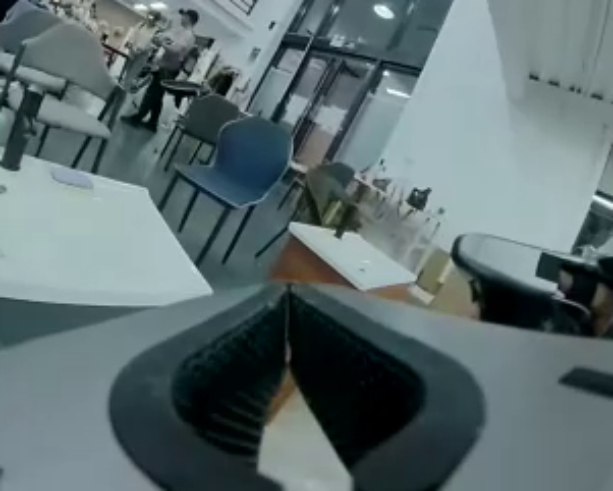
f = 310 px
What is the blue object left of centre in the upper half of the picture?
It is a blue chair with dark legs.
Check if pixel (267, 47) is closer to camera than pixel (510, 106).
no
does the camera sit more than 0.2 m from the point at (72, 176)
yes
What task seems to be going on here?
The gripper seems to be holding or reaching for a pale, flat object between its fingers, though the exact task isn't clear.
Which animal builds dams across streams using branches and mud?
A beaver
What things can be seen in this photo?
There are chairs, white-topped tables, a person in the background, glass doors, a white wall and dark gripper fingers.
